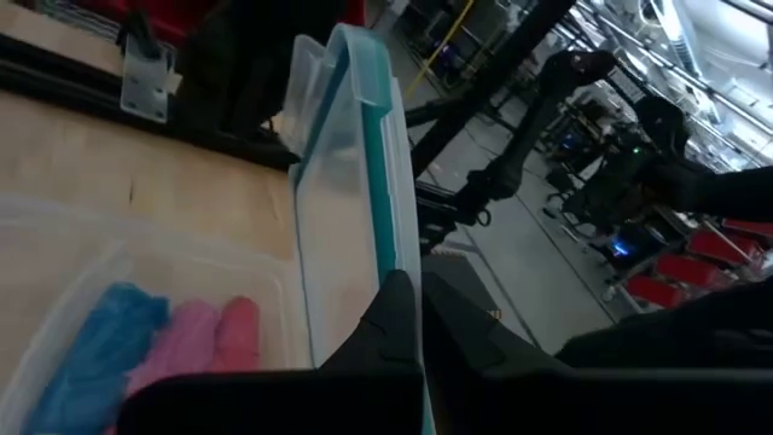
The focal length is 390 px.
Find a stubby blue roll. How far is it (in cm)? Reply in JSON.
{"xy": [76, 411], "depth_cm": 24.4}
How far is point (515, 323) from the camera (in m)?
2.416
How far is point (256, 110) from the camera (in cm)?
29.1
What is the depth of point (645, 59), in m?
4.704
